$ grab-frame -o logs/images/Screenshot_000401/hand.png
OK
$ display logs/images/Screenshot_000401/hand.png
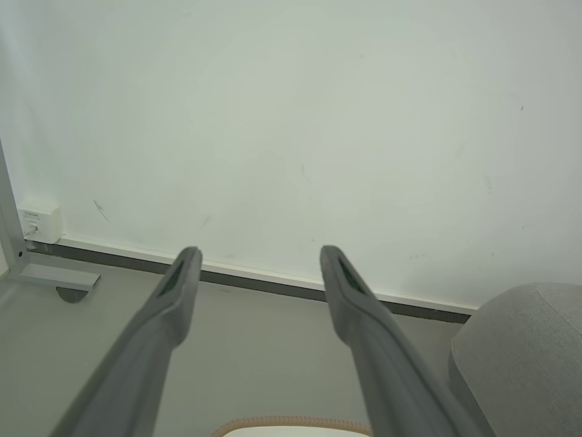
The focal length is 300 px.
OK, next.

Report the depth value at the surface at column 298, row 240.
72.3 cm
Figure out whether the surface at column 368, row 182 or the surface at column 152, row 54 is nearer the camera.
The surface at column 152, row 54
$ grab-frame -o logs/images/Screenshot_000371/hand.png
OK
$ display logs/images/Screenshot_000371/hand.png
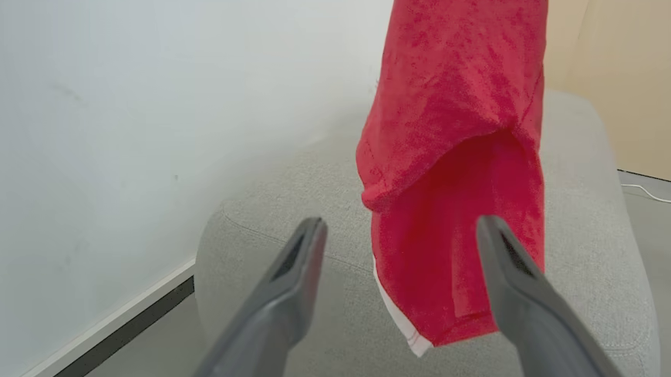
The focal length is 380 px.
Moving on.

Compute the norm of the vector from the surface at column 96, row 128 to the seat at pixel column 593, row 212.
66.6 cm
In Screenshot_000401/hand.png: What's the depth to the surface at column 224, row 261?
73.2 cm
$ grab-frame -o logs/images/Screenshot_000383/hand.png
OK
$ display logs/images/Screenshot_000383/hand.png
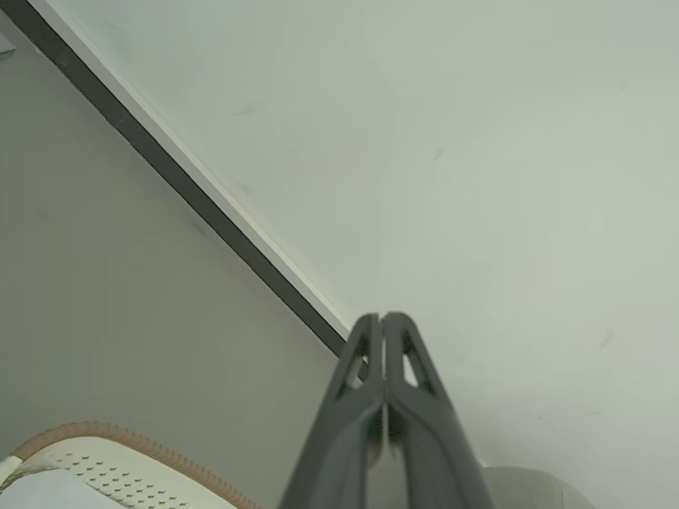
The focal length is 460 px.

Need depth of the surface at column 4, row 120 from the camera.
53.0 cm
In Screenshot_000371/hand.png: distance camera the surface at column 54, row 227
53.2 cm
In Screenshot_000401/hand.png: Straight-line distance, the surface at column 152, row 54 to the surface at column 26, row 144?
32.8 cm
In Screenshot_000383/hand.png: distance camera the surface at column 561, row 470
92.1 cm
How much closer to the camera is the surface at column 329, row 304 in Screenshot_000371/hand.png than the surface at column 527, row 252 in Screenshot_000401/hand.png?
41.0 cm
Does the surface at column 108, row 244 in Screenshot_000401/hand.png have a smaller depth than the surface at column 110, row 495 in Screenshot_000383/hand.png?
No
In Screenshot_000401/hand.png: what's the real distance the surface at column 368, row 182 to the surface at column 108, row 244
62.1 cm
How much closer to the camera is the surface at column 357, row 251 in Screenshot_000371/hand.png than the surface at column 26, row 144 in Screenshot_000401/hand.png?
11.7 cm
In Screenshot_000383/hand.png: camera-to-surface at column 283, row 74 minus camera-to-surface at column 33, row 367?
10.9 cm
